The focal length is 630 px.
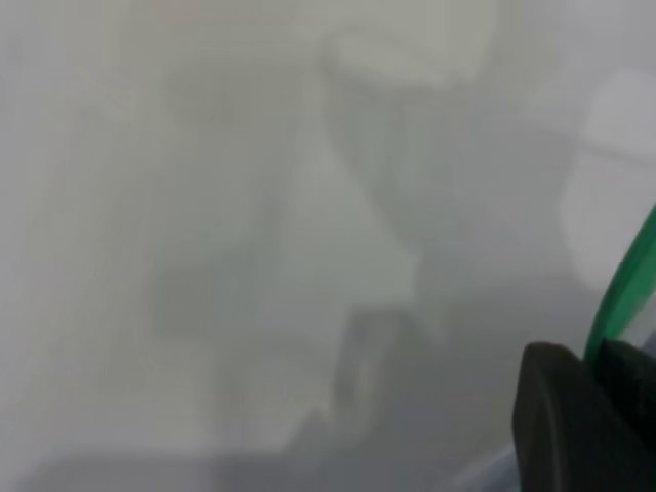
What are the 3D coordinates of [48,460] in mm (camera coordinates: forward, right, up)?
(209, -94, -69)

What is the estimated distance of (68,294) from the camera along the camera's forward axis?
23.0 centimetres

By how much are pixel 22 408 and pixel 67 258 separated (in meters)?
0.06

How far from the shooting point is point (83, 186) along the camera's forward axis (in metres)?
0.25

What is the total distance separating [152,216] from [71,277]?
0.125 ft

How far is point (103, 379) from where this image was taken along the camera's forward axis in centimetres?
22.3

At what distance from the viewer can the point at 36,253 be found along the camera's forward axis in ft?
0.76

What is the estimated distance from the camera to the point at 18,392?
21.4 cm

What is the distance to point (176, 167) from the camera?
260 mm

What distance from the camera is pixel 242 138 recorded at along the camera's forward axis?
0.893 ft

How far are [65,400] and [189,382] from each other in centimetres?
4.1

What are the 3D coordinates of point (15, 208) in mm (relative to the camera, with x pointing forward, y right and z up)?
(234, -117, 17)

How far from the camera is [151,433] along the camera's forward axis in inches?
8.65

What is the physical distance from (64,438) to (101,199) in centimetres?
9.0

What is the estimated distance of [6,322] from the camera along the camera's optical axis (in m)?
0.22

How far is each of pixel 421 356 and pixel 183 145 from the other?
132 millimetres

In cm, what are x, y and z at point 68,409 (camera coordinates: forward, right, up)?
(21.6, -9.1, -5.3)

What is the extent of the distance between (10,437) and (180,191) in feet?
0.35
